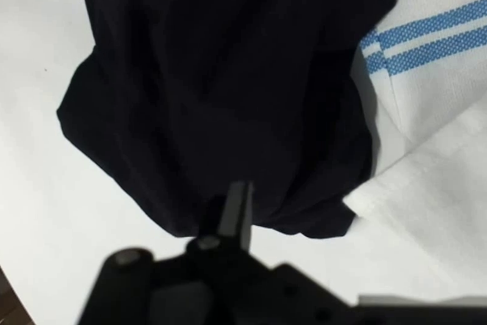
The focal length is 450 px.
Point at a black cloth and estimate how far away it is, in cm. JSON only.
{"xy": [212, 101], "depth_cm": 22.7}
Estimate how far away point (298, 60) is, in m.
0.228
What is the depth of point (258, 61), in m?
0.222
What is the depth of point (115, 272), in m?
0.103
